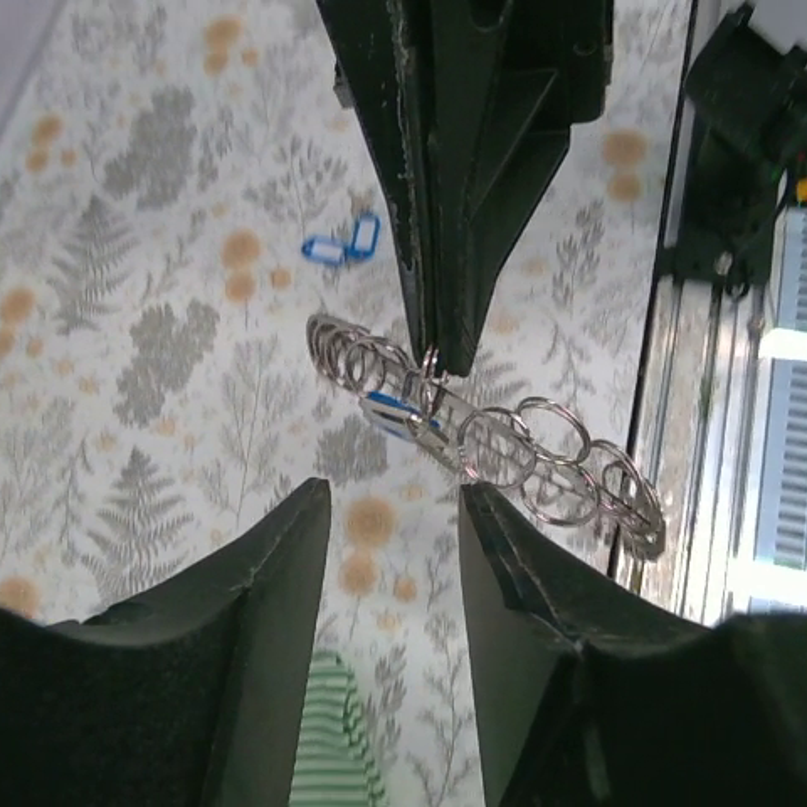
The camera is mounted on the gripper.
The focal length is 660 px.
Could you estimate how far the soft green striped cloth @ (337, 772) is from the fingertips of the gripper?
The fingertips are 377 millimetres from the soft green striped cloth @ (337, 772).
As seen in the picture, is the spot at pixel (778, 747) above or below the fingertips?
In the picture, the spot at pixel (778, 747) is below the fingertips.
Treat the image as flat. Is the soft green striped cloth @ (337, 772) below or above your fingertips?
The soft green striped cloth @ (337, 772) appears below the fingertips in the image.
